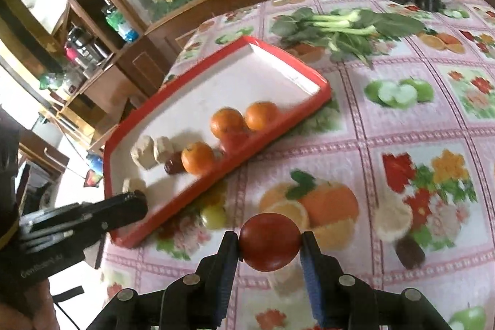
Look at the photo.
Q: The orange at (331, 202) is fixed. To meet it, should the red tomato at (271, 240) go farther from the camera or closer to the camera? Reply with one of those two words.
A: farther
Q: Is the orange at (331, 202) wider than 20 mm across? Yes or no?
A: yes
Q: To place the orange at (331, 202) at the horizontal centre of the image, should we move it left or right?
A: left
